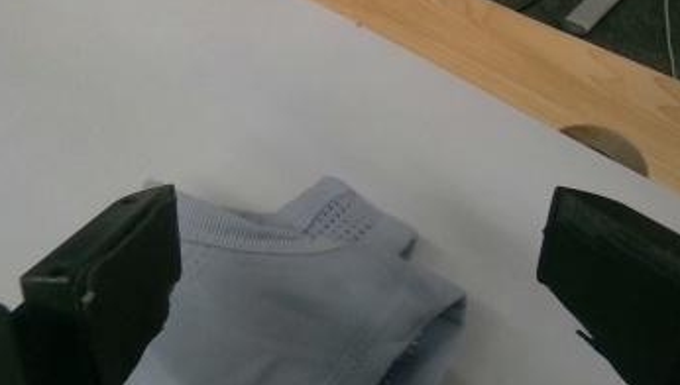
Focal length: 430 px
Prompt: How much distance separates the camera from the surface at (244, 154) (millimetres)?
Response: 218 millimeters

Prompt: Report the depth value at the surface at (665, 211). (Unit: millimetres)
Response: 199 millimeters

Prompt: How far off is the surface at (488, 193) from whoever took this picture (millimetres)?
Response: 205 millimeters

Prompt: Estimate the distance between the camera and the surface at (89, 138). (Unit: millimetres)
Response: 225 millimeters

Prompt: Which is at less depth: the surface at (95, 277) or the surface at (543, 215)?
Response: The surface at (95, 277)

